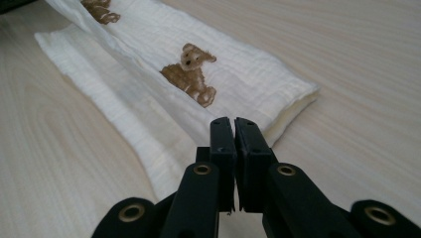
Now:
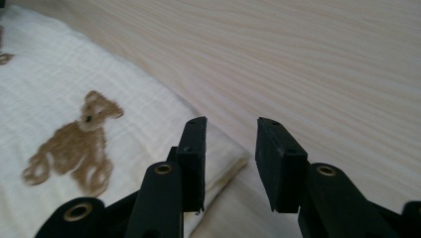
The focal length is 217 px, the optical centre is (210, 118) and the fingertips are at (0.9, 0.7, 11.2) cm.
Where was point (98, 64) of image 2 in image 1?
[191, 25]
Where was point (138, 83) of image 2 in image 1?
[227, 39]
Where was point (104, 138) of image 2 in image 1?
[203, 75]
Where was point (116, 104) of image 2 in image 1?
[209, 53]
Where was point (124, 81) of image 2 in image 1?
[215, 37]
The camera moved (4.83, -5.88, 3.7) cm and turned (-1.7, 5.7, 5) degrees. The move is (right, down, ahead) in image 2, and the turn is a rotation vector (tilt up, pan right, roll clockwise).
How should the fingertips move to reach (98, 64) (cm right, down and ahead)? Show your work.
Match in image 1: (191, 25)
Lens distortion: small
With the camera's turn undone = (191, 25) rotated by (1.7, -5.7, -5) degrees = (160, 19)
Parallax in x = 160 - 98 = 62 px
Pixels from centre = 160 - 210 = -50 px
Depth = (focal length * move right - pixels from centre * move ahead) / parallax = (217 * 4.83 - (-50) * 3.7) / 62 = (1048.11 - (-185)) / 62 = 1233.11 / 62 = 19.9 cm
Right of the camera = (x - centre x) * depth / focal length = (98 - 210) * 19.9 / 217 = -10.3 cm
Down from the camera = (y - centre y) * depth / focal length = (64 - 118) * 19.9 / 217 = -5.0 cm
From the fingertips = (right, down, depth) - fingertips = (-10.3, -5.0, 19.9) - (0.9, 0.7, 11.2) = (-11.2, -5.7, 8.7) cm
Between the fingers? no
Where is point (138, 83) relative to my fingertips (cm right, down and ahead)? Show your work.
Match in image 1: (227, 39)
Lens distortion: small
With the camera's turn undone = (227, 39) rotated by (1.7, -5.7, -5) degrees = (198, 31)
Parallax in x = 198 - 138 = 60 px
Pixels from centre = 198 - 210 = -12 px
Depth = (focal length * move right - pixels from centre * move ahead) / parallax = (217 * 4.83 - (-12) * 3.7) / 60 = (1048.11 - (-44.4)) / 60 = 1092.51 / 60 = 18.2 cm
Right of the camera = (x - centre x) * depth / focal length = (138 - 210) * 18.2 / 217 = -6.0 cm
Down from the camera = (y - centre y) * depth / focal length = (83 - 118) * 18.2 / 217 = -2.9 cm
From the fingertips = (right, down, depth) - fingertips = (-6.0, -2.9, 18.2) - (0.9, 0.7, 11.2) = (-6.9, -3.6, 7.0) cm
Between the fingers? no
